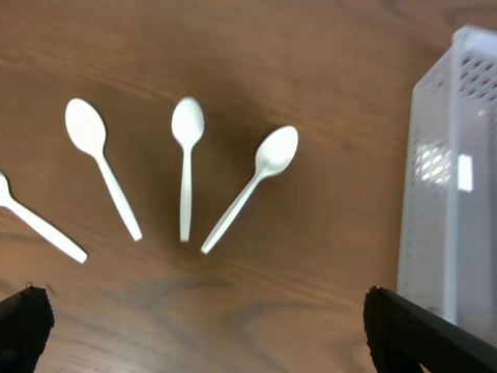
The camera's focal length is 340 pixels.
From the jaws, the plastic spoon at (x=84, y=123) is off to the left as seen in the photo.
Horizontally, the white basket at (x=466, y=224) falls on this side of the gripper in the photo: right
